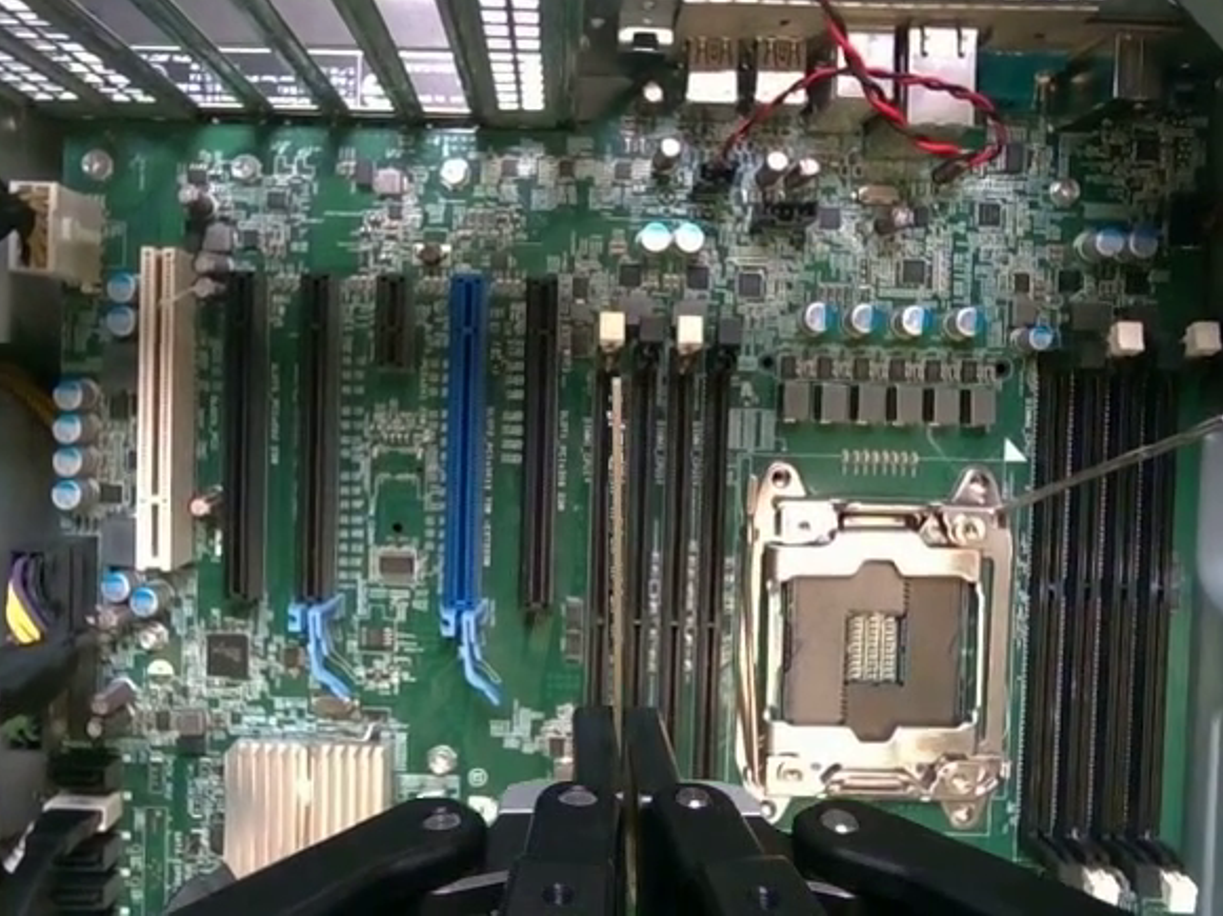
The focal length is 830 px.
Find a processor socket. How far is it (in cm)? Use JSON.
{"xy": [874, 641], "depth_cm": 23.4}
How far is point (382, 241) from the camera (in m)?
0.233
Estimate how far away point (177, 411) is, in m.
0.223
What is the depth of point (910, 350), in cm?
23.3
